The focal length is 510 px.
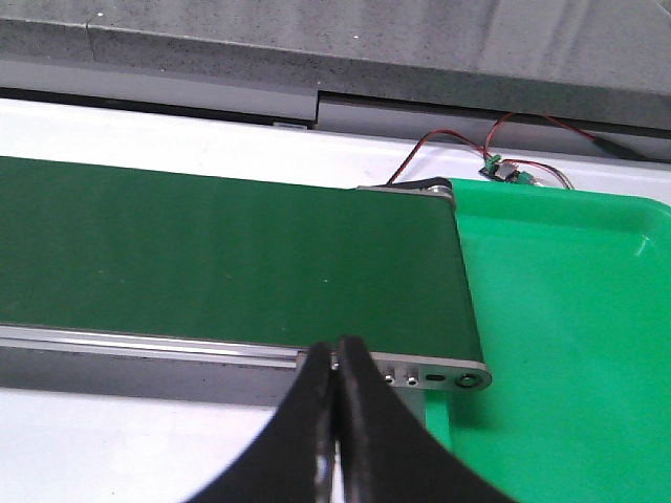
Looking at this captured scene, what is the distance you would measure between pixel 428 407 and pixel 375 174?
0.886 ft

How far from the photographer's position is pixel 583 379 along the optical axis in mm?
372

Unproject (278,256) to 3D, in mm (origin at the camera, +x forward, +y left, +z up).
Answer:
(344, 36, -11)

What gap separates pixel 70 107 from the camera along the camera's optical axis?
0.559 metres

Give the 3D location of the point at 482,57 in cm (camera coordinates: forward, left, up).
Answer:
(53.3, -15.4, 18.7)

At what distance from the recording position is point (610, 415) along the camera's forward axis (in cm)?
35.4

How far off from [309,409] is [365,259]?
26.8 cm

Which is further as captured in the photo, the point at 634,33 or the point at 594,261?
the point at 634,33

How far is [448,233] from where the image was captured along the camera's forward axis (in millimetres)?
373

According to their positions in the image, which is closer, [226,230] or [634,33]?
[226,230]

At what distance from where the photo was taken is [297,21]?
1.806 feet

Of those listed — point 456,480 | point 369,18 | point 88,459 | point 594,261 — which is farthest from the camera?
point 369,18

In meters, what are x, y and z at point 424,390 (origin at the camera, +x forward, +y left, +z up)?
(0.326, -0.058, -0.095)

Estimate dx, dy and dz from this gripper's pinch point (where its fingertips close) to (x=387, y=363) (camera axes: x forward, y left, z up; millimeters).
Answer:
(179, -29, -39)

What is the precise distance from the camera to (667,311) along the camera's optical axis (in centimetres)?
42.6

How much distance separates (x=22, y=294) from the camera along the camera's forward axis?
0.302m

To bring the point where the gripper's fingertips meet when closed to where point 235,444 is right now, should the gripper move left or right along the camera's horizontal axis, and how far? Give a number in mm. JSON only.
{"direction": "left", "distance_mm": 63}

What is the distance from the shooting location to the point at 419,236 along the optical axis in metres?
0.368

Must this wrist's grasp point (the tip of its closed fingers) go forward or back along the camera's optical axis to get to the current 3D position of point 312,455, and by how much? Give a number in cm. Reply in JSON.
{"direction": "back", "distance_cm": 4.6}

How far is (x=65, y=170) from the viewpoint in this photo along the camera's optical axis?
0.382 m

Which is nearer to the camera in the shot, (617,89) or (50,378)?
(50,378)

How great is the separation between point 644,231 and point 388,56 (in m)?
0.293

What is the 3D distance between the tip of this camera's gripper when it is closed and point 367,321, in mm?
198

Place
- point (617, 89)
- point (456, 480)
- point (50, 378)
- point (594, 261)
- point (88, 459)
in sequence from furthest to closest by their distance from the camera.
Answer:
1. point (617, 89)
2. point (594, 261)
3. point (50, 378)
4. point (88, 459)
5. point (456, 480)

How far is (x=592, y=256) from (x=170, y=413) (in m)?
0.376

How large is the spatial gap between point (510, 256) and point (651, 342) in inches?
4.85
